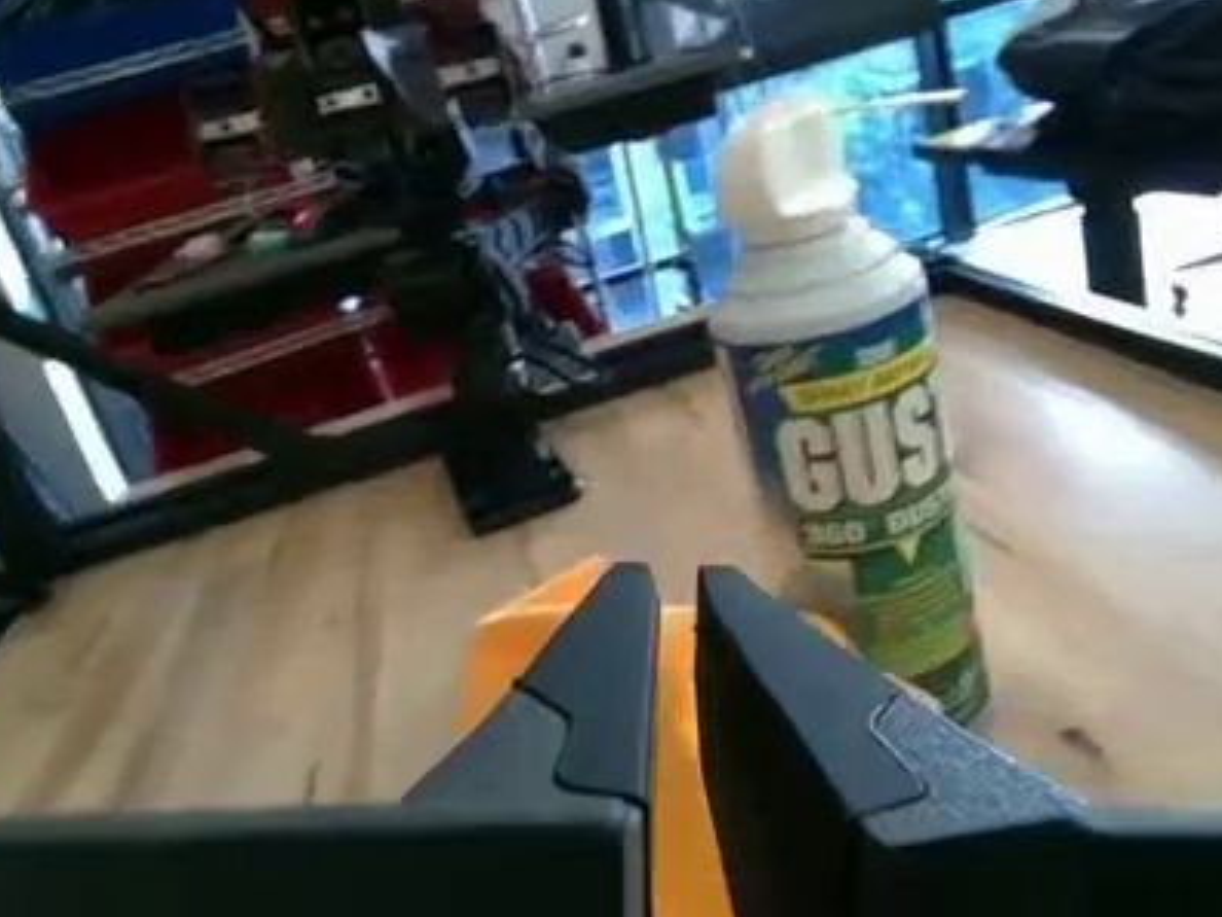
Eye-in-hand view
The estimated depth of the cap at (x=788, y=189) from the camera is 28.2 cm.
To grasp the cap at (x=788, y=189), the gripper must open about 3.9 cm.
